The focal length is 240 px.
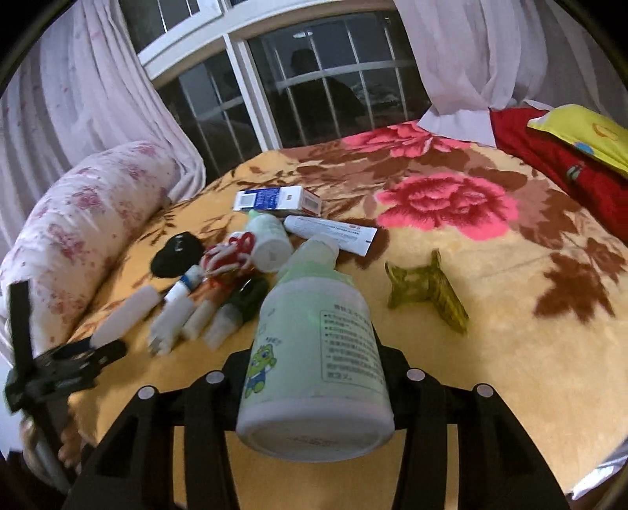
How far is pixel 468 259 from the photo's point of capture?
201 mm

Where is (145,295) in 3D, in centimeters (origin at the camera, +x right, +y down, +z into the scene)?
(-21.3, 3.0, 24.6)

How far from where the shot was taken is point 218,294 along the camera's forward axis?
239 mm

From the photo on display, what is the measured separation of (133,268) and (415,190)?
512mm

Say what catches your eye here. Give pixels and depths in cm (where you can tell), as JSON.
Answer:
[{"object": "green cartoon label", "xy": [314, 353], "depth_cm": 6.4}, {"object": "blue box", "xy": [277, 200], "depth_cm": 29.0}, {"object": "yellow hair clip", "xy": [428, 294], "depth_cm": 16.6}, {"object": "toothpaste tube", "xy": [334, 232]}]

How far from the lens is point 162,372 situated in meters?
0.161

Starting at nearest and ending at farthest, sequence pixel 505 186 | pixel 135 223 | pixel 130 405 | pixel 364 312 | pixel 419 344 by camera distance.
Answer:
pixel 130 405, pixel 364 312, pixel 419 344, pixel 505 186, pixel 135 223

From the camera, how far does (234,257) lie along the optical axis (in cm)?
23.3

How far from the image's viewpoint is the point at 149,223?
1.752 feet

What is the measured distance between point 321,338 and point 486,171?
1.381 ft

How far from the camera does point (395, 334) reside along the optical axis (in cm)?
15.4

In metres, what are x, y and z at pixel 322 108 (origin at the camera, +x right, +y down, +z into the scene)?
(0.018, -0.491, 0.602)

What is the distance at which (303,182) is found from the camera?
1.446 ft

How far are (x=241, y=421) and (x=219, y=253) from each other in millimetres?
194

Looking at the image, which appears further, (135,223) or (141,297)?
(135,223)

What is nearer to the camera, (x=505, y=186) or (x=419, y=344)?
(x=419, y=344)

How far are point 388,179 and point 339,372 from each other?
36.2cm

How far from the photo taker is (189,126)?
636 millimetres
